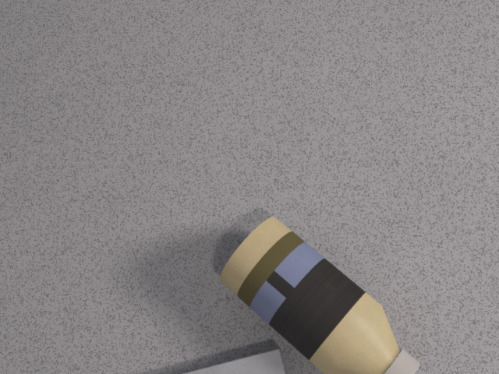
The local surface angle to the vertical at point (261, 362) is 90 deg.
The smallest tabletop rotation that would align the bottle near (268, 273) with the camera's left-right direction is 41 deg.
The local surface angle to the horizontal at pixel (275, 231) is 43 deg.
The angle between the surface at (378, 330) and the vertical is 46 deg.
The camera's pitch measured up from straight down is 17 deg.
